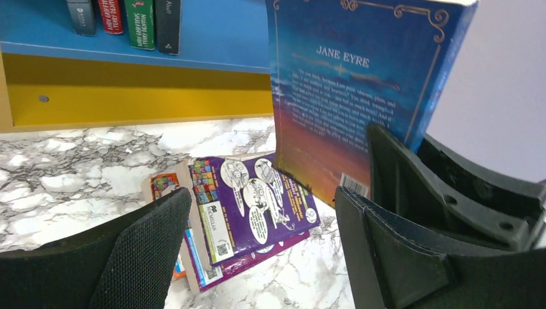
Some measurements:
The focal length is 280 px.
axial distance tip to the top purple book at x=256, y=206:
11 centimeters.
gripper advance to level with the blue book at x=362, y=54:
11 centimeters.
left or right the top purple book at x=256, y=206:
Left.
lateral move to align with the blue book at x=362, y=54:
Right by 7 centimeters.
